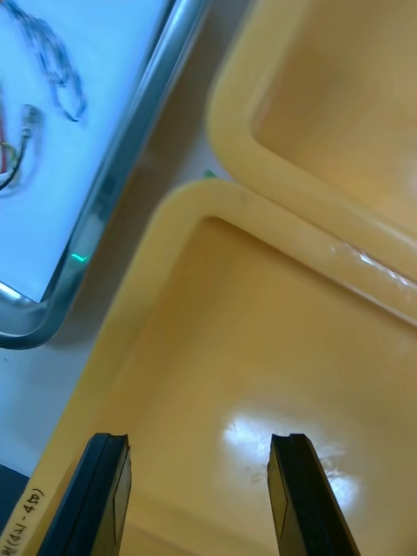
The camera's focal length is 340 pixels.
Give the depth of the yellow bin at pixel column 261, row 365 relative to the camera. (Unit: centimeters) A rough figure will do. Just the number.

23

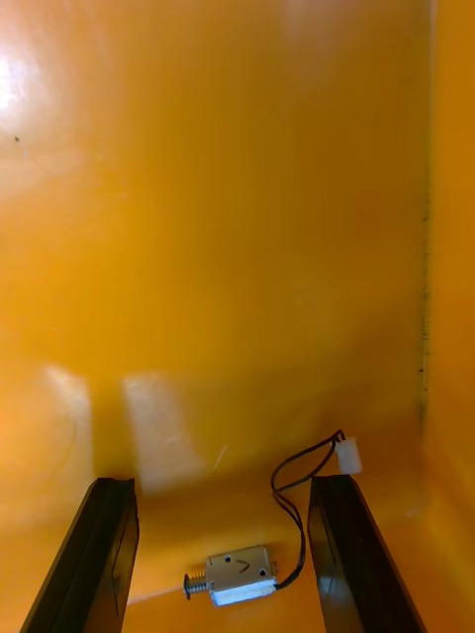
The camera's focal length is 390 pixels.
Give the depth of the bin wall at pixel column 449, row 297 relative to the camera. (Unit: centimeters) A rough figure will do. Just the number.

8

